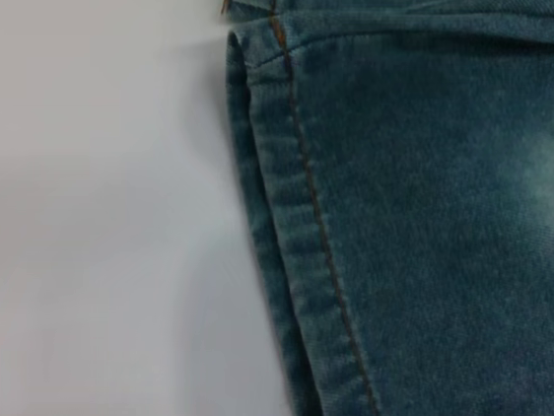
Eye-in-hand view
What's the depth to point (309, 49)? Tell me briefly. 209 millimeters or so.
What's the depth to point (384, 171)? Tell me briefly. 210 millimeters or so.
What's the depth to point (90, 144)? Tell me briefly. 218 millimeters or so.
